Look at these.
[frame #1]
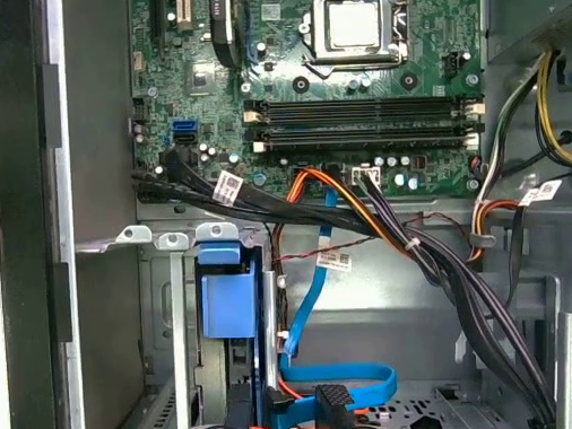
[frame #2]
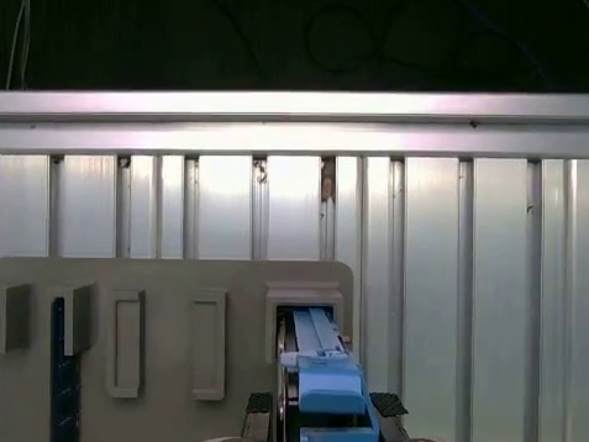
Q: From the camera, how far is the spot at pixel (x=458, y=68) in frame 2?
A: Around 44.3 inches.
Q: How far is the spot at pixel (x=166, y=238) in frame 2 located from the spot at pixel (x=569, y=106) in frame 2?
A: Best guess: 9.7 inches.
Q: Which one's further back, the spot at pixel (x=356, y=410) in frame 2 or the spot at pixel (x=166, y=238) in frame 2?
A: The spot at pixel (x=166, y=238) in frame 2, it's more distant.
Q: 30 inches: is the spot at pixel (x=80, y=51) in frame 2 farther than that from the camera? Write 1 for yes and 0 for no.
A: 1
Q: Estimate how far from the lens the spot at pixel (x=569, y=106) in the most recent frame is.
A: It's about 11.2 inches away.
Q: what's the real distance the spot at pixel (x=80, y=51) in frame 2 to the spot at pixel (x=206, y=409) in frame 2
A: 42.9 inches
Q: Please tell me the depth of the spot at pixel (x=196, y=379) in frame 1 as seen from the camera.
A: 7.3 inches or so.
